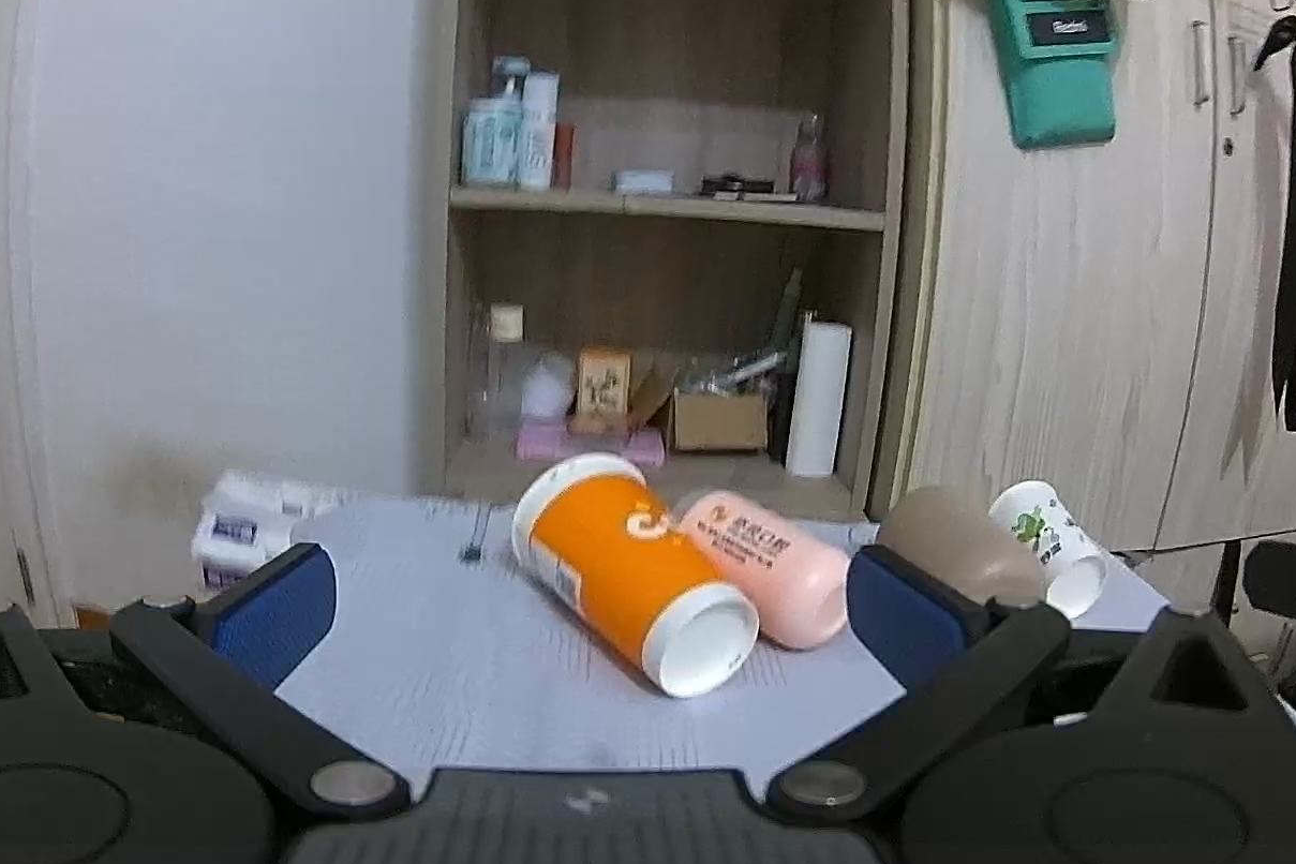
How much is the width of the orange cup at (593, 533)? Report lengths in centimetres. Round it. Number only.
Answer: 7
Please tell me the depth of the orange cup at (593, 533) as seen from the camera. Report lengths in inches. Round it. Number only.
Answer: 16
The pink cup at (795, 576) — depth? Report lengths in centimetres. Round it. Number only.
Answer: 40
